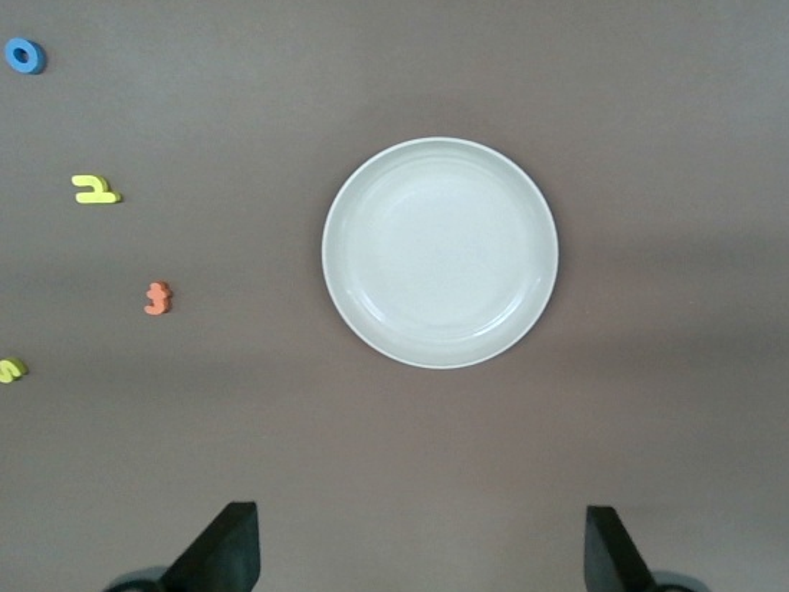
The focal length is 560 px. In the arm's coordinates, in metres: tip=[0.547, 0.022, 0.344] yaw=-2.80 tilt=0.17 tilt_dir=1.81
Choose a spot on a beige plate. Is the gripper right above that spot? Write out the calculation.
Beige plate: at (440, 252)
Spot straight below the gripper: (453, 274)
Offset right in the image ≈ -0.011 m
Offset up in the image ≈ 0.021 m
Image right, in the arm's axes = (cos(yaw), sin(yaw)) = (cos(-2.80), sin(-2.80)) = (-0.942, -0.335)
Image up, in the arm's axes = (-sin(yaw), cos(yaw)) = (0.335, -0.942)
Move = offset right × image right + offset up × image up = -0.011 × (-0.942, -0.335) + 0.021 × (0.335, -0.942) = (0.017, -0.016) m
Target = tip + move = (0.547, 0.022) + (0.017, -0.016) = (0.564, 0.006) m
Distance to move = √(0.017² + (-0.016)²) = 0.023 m
Lined up (within 0.02 m)? 0.023 ≥ 0.02, so no
